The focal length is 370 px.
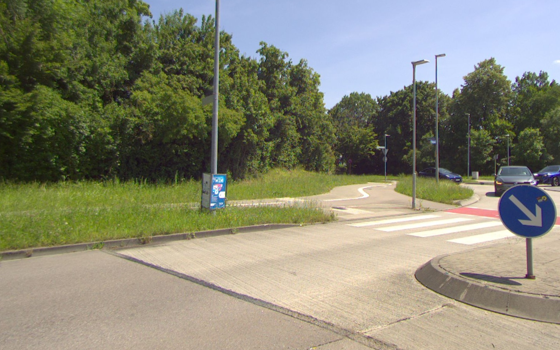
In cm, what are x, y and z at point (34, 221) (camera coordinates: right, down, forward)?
(-480, 86, 741)

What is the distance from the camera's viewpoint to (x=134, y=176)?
18063 mm

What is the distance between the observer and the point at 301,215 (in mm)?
10356

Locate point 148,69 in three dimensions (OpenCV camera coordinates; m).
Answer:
(-7.44, -5.71, 21.02)

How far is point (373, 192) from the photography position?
19.4m

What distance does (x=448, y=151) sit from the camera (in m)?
61.3

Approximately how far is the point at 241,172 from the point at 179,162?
4.41 m

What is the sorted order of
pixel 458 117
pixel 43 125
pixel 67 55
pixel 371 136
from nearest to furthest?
1. pixel 43 125
2. pixel 67 55
3. pixel 458 117
4. pixel 371 136

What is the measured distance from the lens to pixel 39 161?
611 inches

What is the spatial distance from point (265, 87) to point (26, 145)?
15.1 metres

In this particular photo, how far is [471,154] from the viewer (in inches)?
2165

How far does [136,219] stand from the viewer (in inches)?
335

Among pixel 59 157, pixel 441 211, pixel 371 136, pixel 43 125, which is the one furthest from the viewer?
pixel 371 136

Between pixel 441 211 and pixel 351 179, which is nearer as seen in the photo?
pixel 441 211

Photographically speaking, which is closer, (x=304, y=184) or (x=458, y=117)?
(x=304, y=184)

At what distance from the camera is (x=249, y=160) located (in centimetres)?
2343

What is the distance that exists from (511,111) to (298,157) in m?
53.2

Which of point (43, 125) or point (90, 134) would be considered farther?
point (90, 134)

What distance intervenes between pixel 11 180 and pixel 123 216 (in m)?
10.5

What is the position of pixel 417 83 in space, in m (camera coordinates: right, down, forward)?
(25.93, -16.42, 69.50)

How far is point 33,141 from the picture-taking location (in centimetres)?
1541

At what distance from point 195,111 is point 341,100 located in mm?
64381

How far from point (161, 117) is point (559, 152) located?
191 ft
